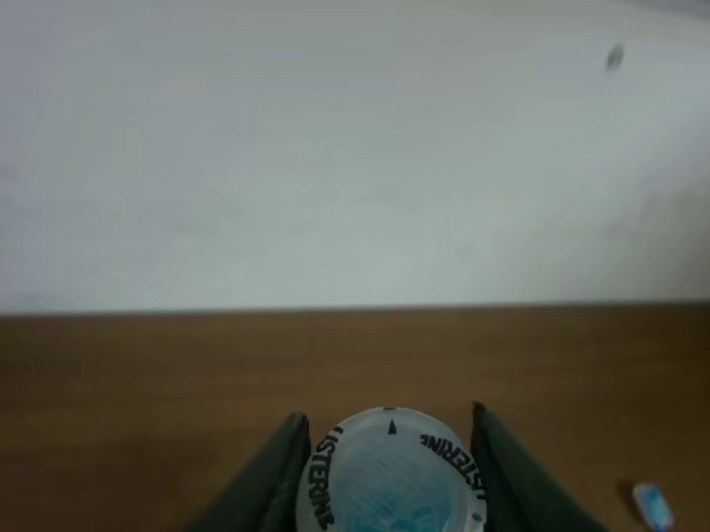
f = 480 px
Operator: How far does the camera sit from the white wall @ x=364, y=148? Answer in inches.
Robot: about 18.0 in
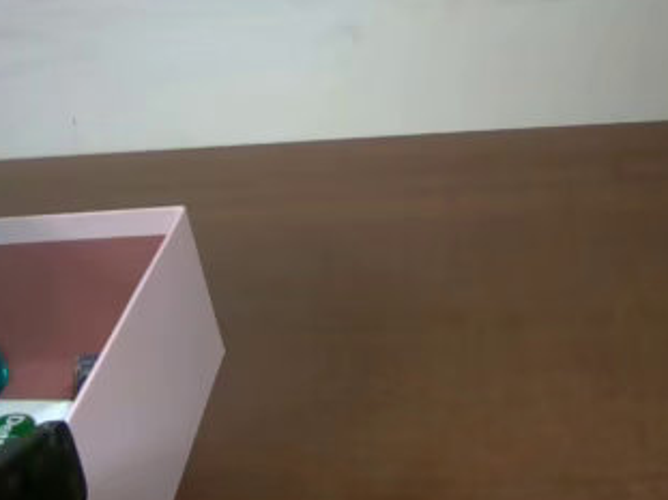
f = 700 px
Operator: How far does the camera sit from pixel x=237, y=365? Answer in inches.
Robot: about 15.4 in
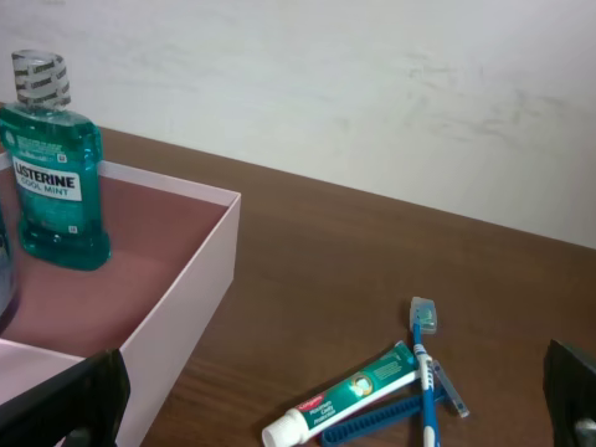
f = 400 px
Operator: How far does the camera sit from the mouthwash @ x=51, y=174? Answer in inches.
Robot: about 12.5 in
